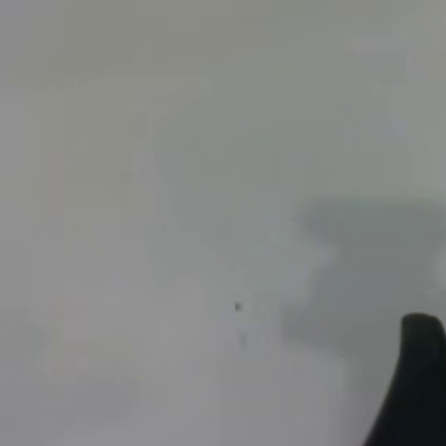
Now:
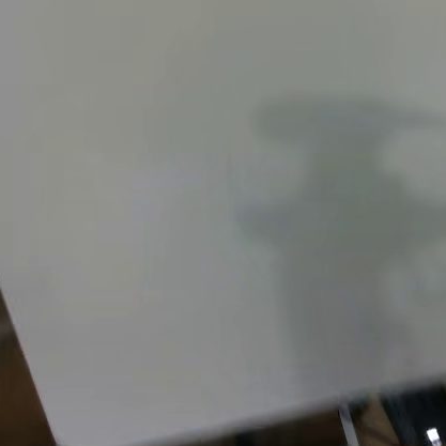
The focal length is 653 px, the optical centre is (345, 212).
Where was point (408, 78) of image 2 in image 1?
[444, 245]
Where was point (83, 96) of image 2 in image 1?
[85, 240]
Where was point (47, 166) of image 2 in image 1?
[35, 313]
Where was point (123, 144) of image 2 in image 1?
[121, 296]
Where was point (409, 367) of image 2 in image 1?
out of view
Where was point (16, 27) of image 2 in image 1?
[25, 162]
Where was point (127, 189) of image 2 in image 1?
[119, 347]
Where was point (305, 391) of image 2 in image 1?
out of view
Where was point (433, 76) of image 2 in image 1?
out of view
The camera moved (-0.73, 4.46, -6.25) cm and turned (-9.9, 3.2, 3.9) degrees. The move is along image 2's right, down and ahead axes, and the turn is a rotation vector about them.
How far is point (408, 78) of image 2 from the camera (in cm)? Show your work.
Match in image 1: (444, 245)
Lens distortion: small
Without the rotation = (444, 245) rotated by (9.9, -3.2, -3.9) degrees = (406, 126)
Shift in y = 126 - 78 = 48 px
Pixels from centre = 126 - 212 = -86 px
Depth = (focal length * move down - pixels from centre * move ahead) / shift = (653 * 4.46 - (-86) * (-6.25)) / 48 = (2912.38 - 537.5) / 48 = 2374.88 / 48 = 49.5 cm
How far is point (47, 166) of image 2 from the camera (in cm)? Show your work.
Match in image 1: (35, 313)
Lens distortion: too large to triangulate
Depth ~ 53.6 cm
